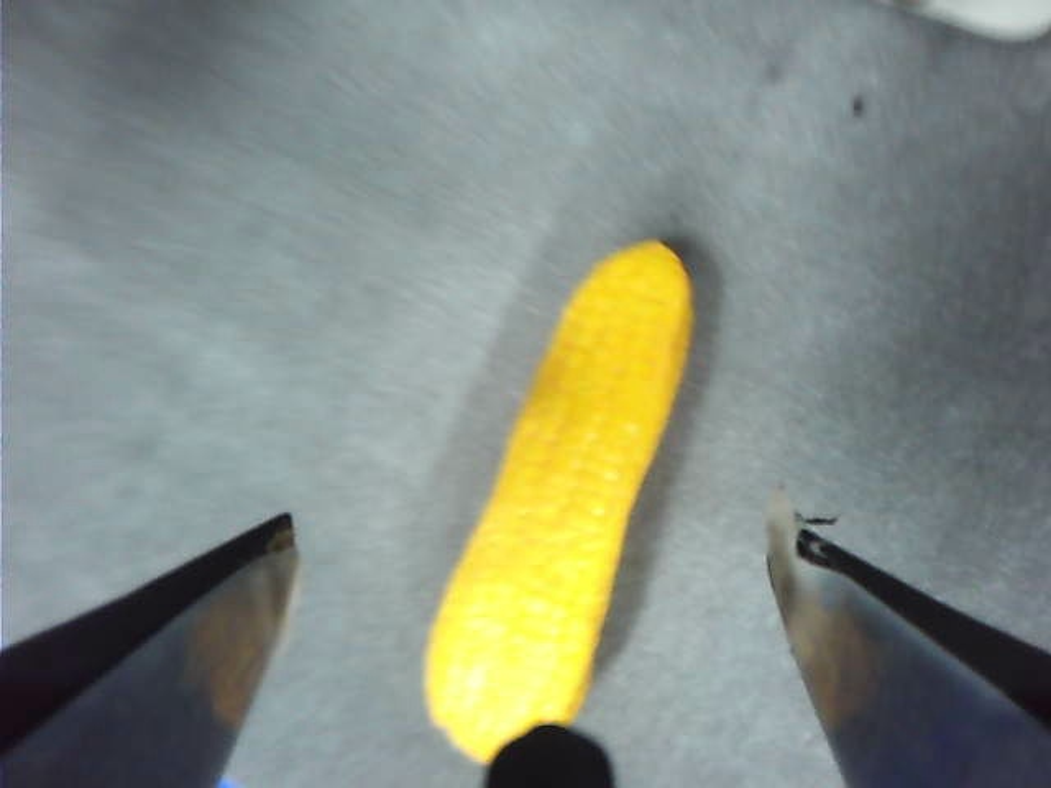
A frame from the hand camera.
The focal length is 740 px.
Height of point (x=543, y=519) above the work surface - 0.034 meters
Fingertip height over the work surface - 0.077 meters
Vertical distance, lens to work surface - 0.210 meters
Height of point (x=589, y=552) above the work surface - 0.034 meters
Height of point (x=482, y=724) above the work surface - 0.041 meters
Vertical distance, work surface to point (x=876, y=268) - 0.000 meters
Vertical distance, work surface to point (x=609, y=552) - 0.031 meters
